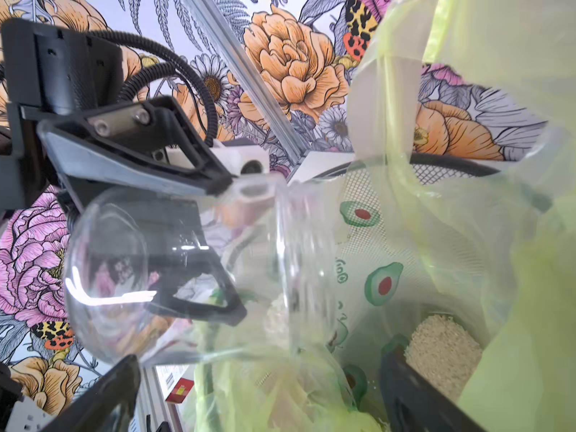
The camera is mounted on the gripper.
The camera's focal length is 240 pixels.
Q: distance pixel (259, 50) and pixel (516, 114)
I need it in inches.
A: 18.7 inches.
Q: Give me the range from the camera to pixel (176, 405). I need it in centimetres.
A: 48.6 centimetres.
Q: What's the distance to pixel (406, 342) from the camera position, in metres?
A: 0.342 metres.
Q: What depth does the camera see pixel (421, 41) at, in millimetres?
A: 147 millimetres.
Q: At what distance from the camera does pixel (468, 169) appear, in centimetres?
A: 16.2 centimetres.
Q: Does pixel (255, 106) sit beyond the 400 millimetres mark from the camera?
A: Yes.
